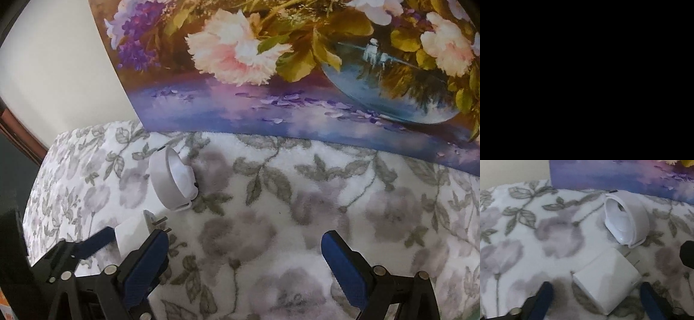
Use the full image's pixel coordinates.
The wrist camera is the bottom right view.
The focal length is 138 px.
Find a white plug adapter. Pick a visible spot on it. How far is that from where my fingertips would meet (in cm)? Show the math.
Where the fingertips would meet: pixel (594, 283), depth ≈ 13.1 cm
White plug adapter: pixel (606, 284), depth ≈ 10.1 cm
Forward = object depth - fingertip depth = 10.1 - 13.1 = -3.0 cm
Right of the fingertips ≈ 0.9 cm
Down from the fingertips ≈ -0.7 cm
Distance = sqrt(forward^2 + right^2 + down^2) = sqrt((-3.0)^2 + 0.9^2 + (-0.7)^2) = 3.2 cm
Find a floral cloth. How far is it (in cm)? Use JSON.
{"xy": [483, 250], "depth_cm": 13.1}
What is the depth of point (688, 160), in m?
0.141
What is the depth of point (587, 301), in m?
0.118
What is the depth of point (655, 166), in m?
0.158
